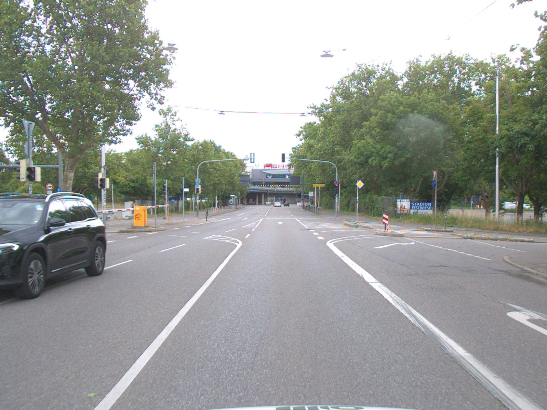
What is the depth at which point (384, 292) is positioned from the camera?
948 centimetres

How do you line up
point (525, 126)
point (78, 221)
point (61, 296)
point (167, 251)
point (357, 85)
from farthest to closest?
1. point (357, 85)
2. point (525, 126)
3. point (167, 251)
4. point (78, 221)
5. point (61, 296)

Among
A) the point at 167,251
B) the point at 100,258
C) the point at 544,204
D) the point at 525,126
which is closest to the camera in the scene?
the point at 100,258

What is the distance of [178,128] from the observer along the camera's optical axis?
210 feet

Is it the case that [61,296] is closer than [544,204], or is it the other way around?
[61,296]

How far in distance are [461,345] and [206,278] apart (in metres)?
6.20

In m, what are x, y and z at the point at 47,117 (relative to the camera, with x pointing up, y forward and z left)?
(4.99, 33.39, 13.49)

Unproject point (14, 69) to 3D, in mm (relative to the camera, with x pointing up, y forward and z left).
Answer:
(6716, 29053, 13428)

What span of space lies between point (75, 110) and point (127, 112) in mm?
3098

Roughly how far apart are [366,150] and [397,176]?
12.2 ft

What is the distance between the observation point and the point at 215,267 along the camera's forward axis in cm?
1289

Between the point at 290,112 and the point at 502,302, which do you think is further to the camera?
the point at 290,112

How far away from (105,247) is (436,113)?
3862cm

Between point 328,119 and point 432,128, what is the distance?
3053 centimetres

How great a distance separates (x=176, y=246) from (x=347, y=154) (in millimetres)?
44271

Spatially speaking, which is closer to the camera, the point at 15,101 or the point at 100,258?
the point at 100,258

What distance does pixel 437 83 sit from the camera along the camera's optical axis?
60.6 metres

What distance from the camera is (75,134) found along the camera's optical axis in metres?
34.1

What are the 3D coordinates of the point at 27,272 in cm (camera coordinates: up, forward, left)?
(-104, 909, 399)

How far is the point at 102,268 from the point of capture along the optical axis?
12320 millimetres

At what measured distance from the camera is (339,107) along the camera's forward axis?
67503 millimetres

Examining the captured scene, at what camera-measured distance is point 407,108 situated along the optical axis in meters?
46.9

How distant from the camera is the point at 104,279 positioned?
1124cm
